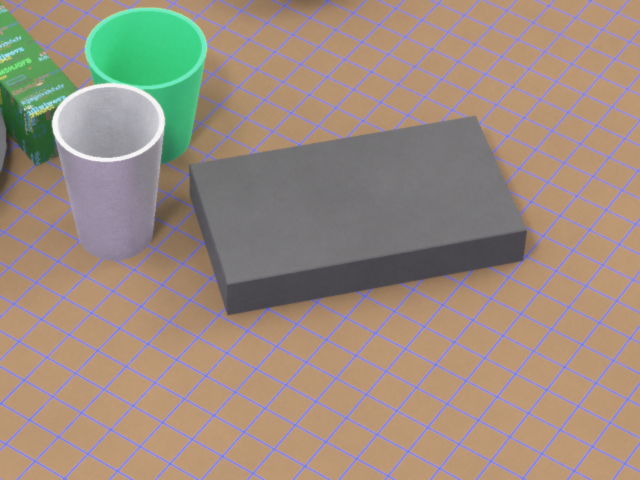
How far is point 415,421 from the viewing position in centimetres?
133.8

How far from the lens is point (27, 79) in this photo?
1466 mm

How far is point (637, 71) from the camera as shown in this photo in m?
1.554

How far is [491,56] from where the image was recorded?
1561mm

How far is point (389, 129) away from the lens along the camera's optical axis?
1508 mm

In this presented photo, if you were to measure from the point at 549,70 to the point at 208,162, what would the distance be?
0.876 feet

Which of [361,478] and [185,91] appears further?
[185,91]

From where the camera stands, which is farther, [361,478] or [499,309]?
[499,309]

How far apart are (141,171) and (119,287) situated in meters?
0.087

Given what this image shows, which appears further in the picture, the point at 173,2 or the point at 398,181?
the point at 173,2

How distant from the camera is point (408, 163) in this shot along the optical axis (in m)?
1.444

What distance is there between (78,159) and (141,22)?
0.158 metres

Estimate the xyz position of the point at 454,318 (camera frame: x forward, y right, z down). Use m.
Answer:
(1.394, 0.084, 0.049)

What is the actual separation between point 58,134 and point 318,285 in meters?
0.187

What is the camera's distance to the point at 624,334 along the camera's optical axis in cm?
138.9

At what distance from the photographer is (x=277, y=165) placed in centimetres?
143.9

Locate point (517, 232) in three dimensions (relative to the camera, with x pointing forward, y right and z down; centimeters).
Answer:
(140.6, 12.5, -0.5)
